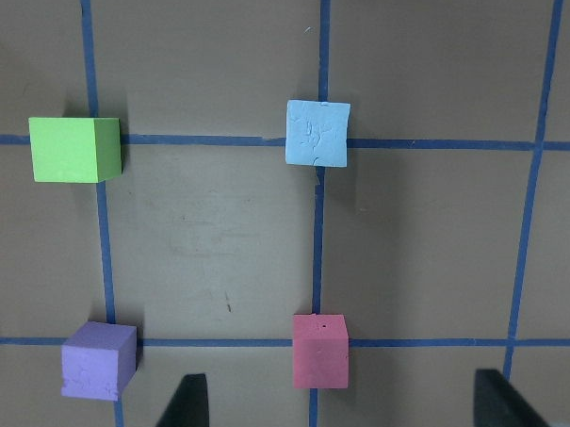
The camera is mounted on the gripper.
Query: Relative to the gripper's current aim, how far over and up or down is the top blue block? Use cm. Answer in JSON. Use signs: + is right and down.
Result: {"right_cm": -0.2, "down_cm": -12.3}
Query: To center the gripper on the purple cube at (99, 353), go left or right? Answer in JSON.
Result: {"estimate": "left"}
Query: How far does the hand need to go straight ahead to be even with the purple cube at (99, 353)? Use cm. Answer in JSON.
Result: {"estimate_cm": 28.3}
